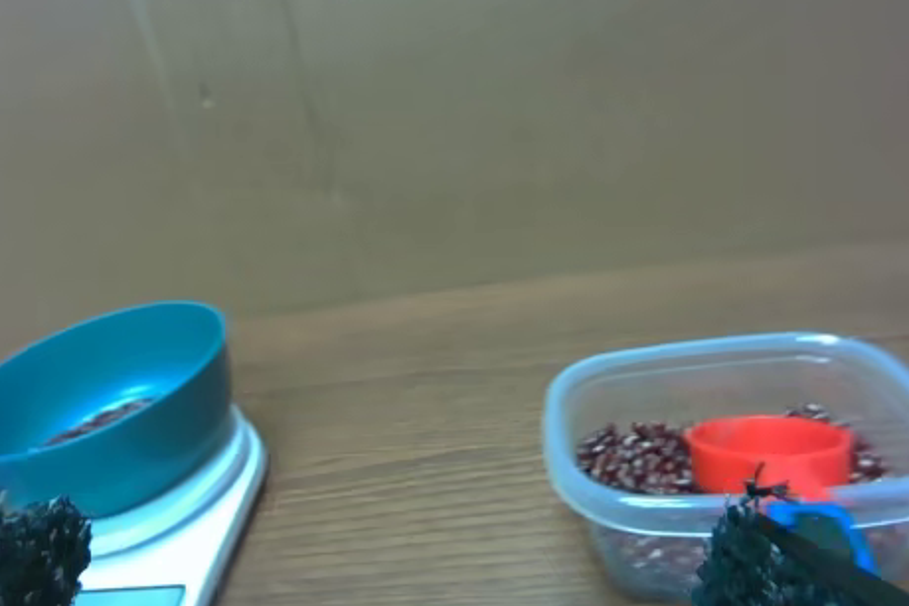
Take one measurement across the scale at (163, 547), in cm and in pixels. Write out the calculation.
True span ≈ 6.9 cm
Edge pixels: (112, 516), (227, 565)
Span in the image = sqrt((227 - 112)^2 + (565 - 516)^2) = 125 px
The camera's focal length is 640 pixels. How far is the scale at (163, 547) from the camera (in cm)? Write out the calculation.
Distance = focal length * true span / span in the image = 640 * 6.9 / 125 = 35.3 cm
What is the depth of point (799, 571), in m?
0.08
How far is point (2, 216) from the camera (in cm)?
68.0
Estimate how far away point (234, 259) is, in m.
0.66
